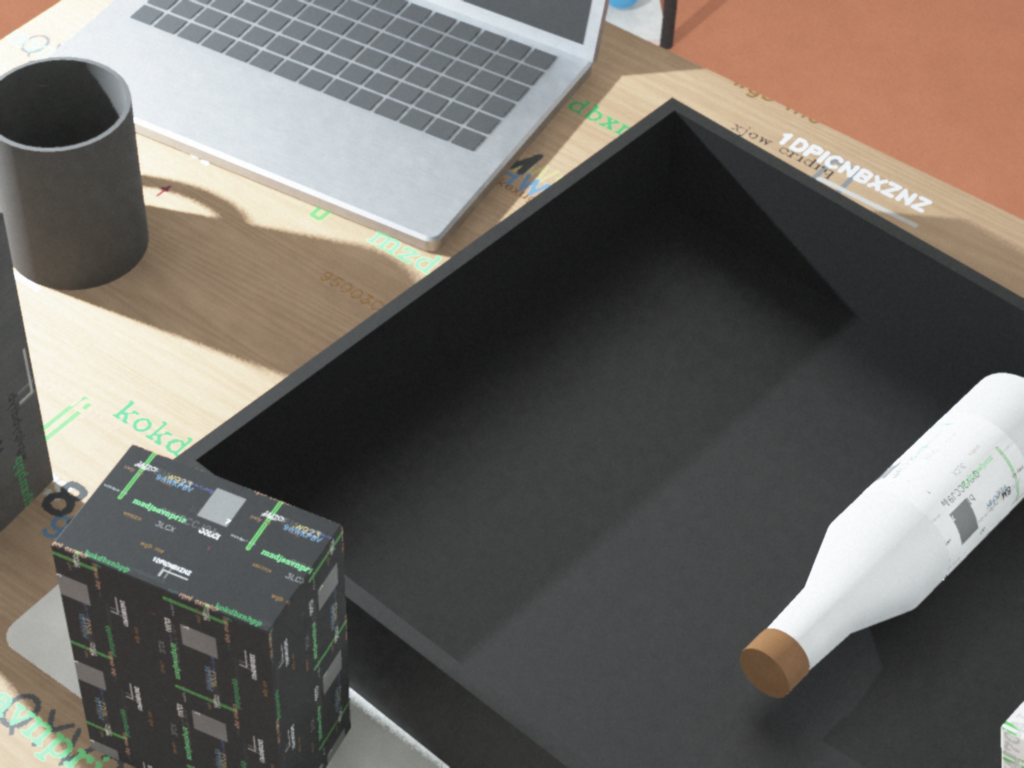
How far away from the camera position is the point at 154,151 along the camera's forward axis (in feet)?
4.40

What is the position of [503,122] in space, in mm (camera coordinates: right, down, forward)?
(-5, -167, 1353)

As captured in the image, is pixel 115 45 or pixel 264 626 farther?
pixel 115 45

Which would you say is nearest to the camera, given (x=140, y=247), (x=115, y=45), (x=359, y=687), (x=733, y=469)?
(x=359, y=687)

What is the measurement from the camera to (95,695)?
1.00 metres

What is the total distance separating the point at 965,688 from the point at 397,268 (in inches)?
16.68

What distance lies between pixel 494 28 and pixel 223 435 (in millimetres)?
452

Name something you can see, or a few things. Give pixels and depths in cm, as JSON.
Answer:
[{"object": "mug", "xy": [74, 188], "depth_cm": 119.8}, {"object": "bottle", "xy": [902, 533], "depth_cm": 106.6}]

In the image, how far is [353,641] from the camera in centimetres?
103.3

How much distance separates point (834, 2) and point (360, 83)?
1.62 m

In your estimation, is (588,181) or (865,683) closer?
(865,683)

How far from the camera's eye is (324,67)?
138.4cm

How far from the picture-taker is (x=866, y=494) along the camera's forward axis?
109.5 centimetres

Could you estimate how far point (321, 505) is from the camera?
3.748 feet

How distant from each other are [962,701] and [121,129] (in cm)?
55.5

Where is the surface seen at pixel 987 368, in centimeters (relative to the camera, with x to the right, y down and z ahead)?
(26.9, -0.9, 120.3)

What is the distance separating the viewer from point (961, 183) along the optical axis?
8.610 ft

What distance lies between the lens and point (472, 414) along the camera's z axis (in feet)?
3.91
